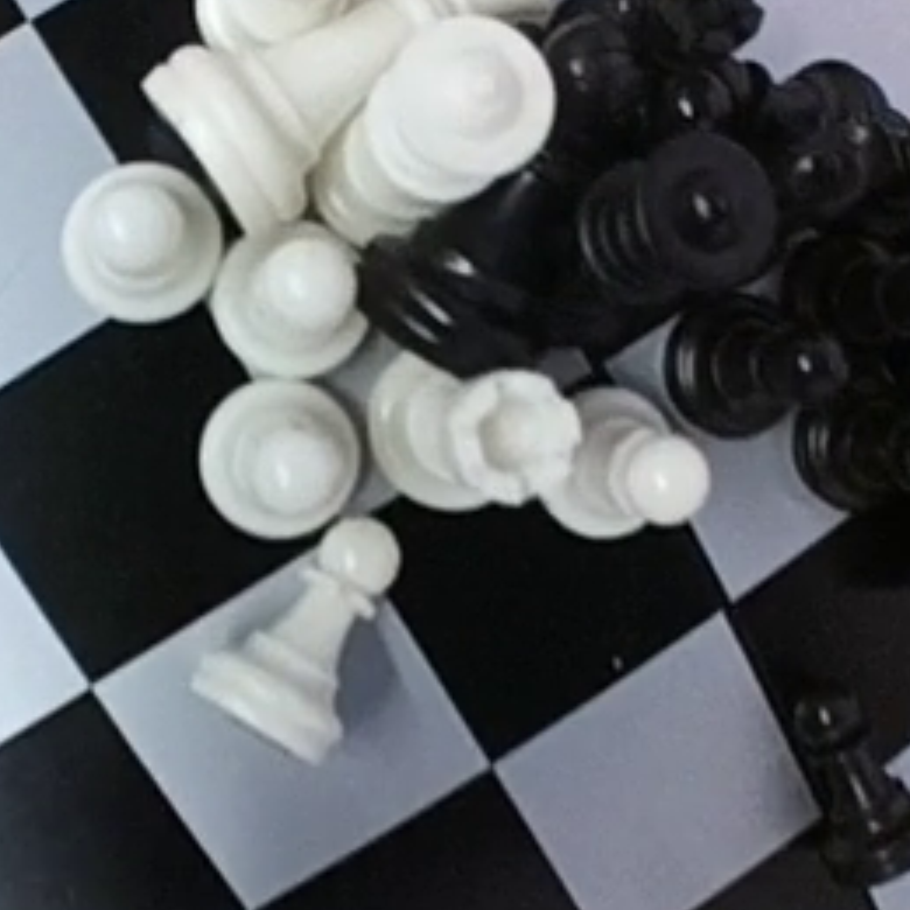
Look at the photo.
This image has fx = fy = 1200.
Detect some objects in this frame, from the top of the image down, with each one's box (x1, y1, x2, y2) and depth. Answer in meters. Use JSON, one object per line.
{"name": "white chess piece", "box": [312, 14, 556, 248], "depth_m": 0.084}
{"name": "white chess piece", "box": [63, 161, 224, 322], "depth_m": 0.115}
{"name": "white chess piece", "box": [210, 220, 368, 378], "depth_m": 0.102}
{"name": "black chess piece", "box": [665, 294, 847, 438], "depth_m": 0.118}
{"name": "white chess piece", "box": [368, 354, 584, 511], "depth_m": 0.099}
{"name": "white chess piece", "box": [200, 378, 364, 539], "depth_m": 0.117}
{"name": "white chess piece", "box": [542, 385, 710, 539], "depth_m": 0.106}
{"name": "white chess piece", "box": [189, 518, 402, 763], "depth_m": 0.119}

